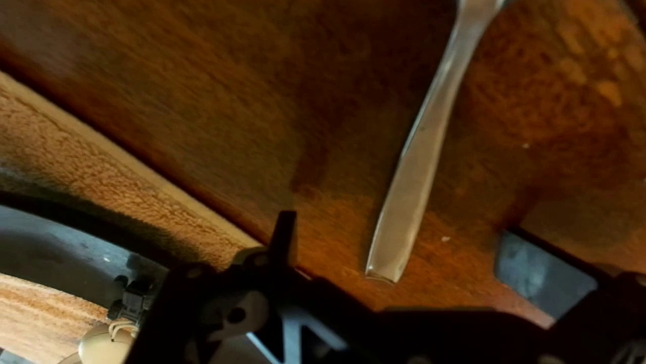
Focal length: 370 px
**From the camera, how far is the spoon @ column 423, row 156 (centimetres)?**
~12.5 centimeters.

**I want to know how far the spoon @ column 423, row 156 is from point column 187, row 136. [centimetres]**
~8.8 centimeters.

**camera to point column 140, row 278 distance pls
[centimetres]**
~21.2 centimeters.

**depth from camera for point column 187, row 136
[centimetres]**
~14.2 centimeters.

